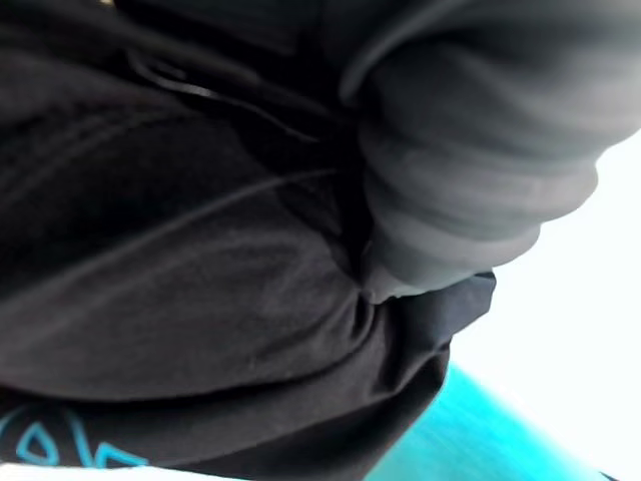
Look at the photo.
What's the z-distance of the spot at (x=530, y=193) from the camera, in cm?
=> 12.6
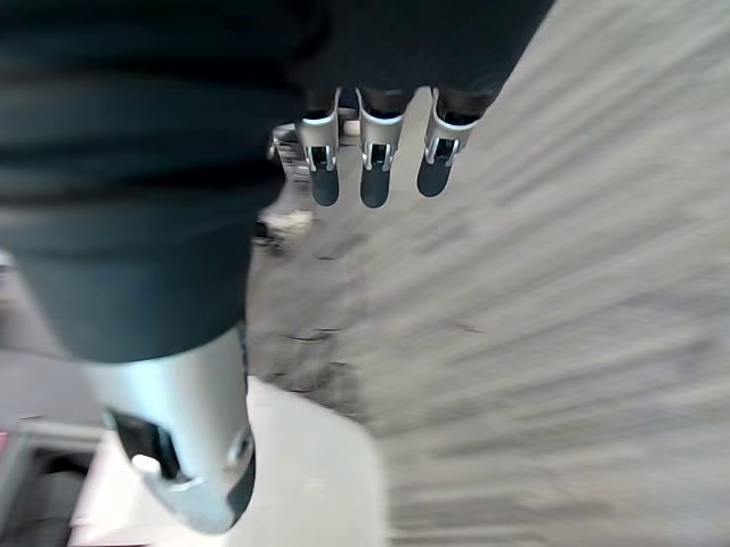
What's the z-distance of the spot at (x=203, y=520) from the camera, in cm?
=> 10.4
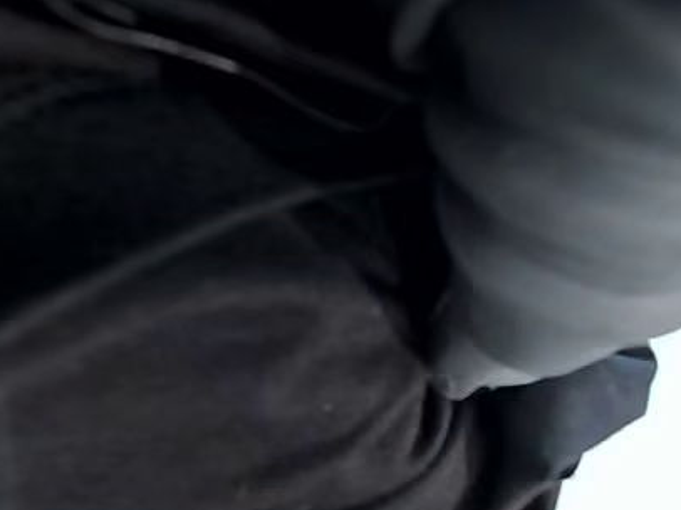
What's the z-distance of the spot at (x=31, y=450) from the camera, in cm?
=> 10.4
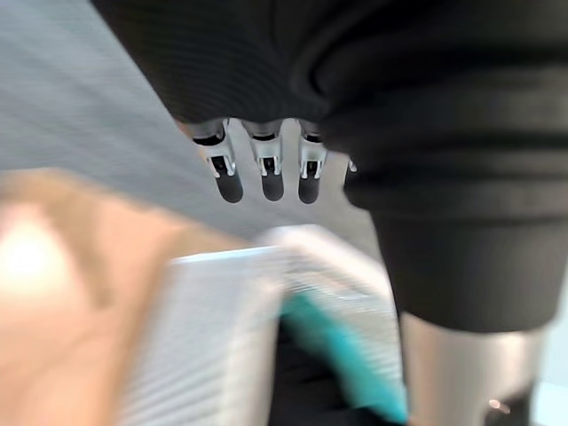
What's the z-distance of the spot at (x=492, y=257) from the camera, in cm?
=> 6.6
